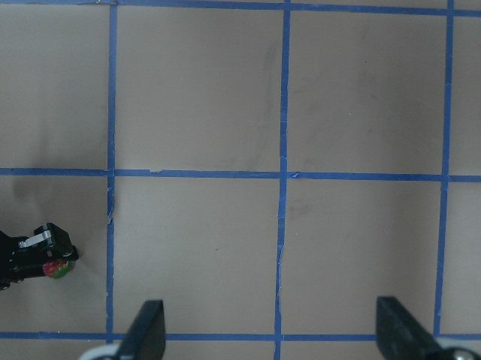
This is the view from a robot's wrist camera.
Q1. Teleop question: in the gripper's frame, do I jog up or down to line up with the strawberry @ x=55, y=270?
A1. Down.

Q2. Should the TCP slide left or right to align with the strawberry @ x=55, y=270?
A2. Left.

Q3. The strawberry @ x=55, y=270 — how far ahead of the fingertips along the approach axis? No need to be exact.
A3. 30 cm.

